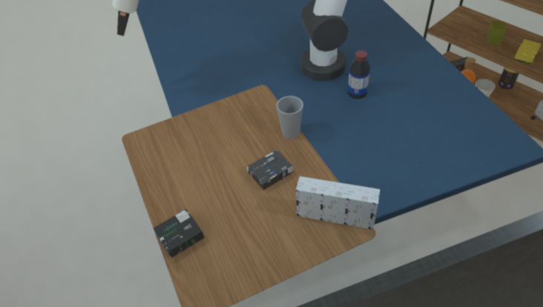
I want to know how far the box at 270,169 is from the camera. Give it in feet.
Its depth is about 3.6 ft.
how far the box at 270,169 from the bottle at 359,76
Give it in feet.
Close to 1.2 ft.
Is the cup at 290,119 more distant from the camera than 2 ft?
yes
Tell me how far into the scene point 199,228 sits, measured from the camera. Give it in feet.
Roughly 3.3 ft from the viewpoint.
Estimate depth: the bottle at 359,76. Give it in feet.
It's roughly 4.0 ft from the lens.
